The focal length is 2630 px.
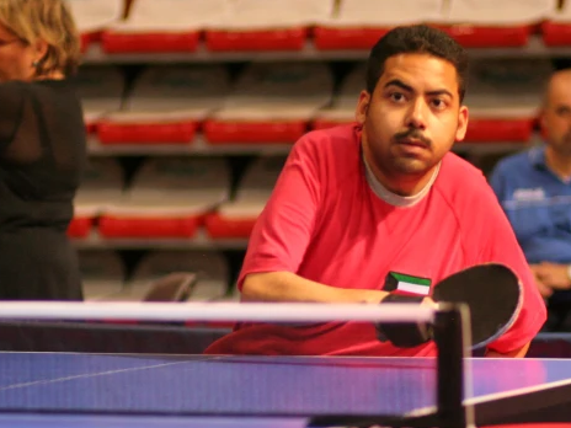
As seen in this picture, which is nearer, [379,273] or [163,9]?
[379,273]

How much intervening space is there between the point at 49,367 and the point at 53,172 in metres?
3.02

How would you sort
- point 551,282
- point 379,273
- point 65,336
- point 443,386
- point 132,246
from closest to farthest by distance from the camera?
point 443,386 < point 379,273 < point 65,336 < point 551,282 < point 132,246

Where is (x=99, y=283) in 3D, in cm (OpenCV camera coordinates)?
(-98, 37, 1383)

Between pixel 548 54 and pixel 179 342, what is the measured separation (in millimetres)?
6203

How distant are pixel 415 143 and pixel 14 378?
1015 millimetres

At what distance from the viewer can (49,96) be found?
25.0 feet

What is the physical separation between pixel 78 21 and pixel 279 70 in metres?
1.14

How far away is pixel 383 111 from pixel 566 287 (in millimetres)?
4551

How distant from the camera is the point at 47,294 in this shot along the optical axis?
764 centimetres

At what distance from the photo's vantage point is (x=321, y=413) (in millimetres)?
3310

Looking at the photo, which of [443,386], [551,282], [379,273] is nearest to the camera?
[443,386]

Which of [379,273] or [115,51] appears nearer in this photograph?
[379,273]

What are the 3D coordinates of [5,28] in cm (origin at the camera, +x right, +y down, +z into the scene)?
(-83, -55, 773)

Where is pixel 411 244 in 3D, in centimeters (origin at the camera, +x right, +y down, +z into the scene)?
(24, 6, 501)

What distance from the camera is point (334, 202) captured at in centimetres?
511

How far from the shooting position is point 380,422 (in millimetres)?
3127

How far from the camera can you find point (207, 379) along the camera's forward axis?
4086 millimetres

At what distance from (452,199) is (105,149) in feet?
28.3

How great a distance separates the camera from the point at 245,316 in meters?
3.44

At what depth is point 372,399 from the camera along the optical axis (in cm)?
349

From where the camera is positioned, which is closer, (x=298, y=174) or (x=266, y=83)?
(x=298, y=174)

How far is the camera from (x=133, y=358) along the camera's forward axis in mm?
4740
